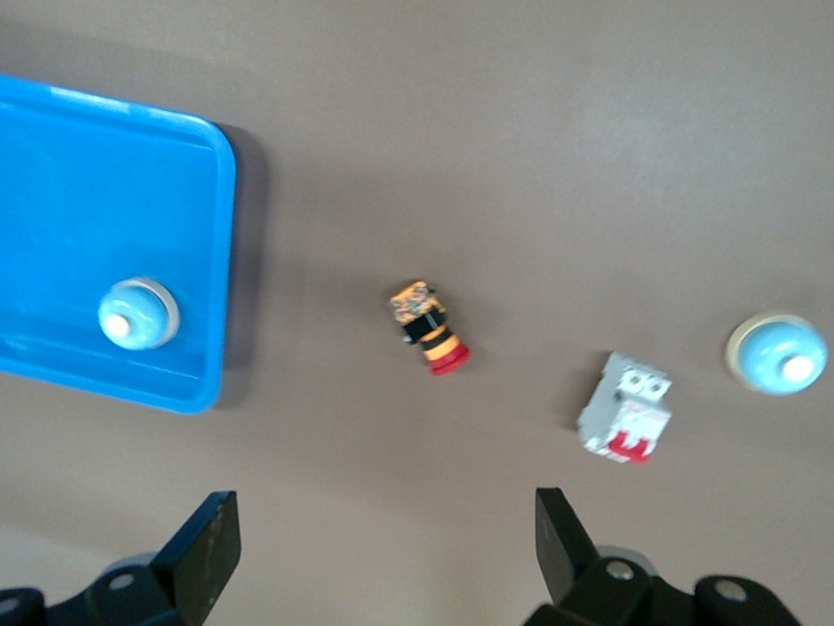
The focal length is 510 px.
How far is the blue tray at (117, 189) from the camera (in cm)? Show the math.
Physical size ≈ 26.2 cm
Edges: (99, 392), (119, 101)
Apparent size = √((119 - 99)² + (392 - 101)²) = 292 px
Distance = focal length · physical size / apparent size = 510 · 26.2 / 292 = 45.8 cm
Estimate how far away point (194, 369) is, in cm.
47.8
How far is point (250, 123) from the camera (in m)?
0.41
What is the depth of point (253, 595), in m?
0.56
